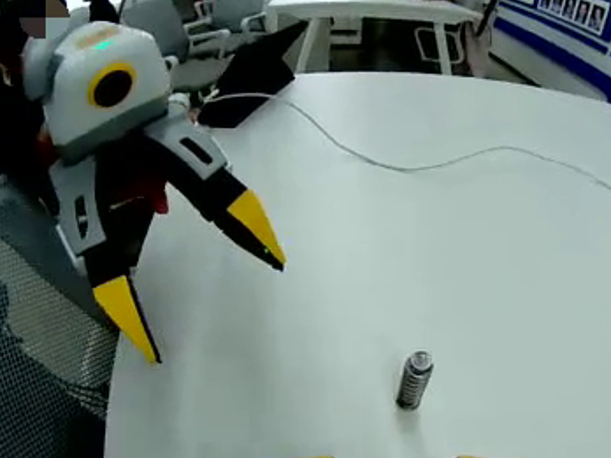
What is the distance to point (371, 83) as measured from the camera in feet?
2.140

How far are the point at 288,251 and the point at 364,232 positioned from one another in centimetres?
7.3

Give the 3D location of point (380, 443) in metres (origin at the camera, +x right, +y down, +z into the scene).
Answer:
(0.041, 0.132, 0.199)

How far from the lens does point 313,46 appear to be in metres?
2.113

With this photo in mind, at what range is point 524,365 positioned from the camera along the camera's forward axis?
22.4 centimetres

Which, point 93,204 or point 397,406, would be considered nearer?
point 93,204

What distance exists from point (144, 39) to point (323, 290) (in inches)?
8.87

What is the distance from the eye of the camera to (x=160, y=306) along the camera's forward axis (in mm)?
298

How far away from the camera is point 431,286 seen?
11.36 inches

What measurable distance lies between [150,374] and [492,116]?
0.595 meters

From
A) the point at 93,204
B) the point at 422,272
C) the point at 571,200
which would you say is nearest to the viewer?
the point at 93,204

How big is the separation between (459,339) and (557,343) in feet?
0.282

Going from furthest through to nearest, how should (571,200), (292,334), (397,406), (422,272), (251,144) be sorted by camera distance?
(251,144)
(571,200)
(422,272)
(292,334)
(397,406)

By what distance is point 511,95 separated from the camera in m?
0.635

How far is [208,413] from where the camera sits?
0.737ft

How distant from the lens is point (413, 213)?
0.359 metres

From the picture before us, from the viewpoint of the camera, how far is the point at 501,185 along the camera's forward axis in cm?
39.4

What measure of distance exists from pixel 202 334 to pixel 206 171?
13.0cm

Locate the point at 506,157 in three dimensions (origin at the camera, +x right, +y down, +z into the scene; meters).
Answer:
(0.265, -0.107, 0.445)

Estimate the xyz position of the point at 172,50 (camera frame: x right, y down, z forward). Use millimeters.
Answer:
(-829, -1056, 1915)

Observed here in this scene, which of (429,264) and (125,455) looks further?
(429,264)

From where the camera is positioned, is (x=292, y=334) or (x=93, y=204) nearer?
(x=93, y=204)

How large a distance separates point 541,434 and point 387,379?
117 mm
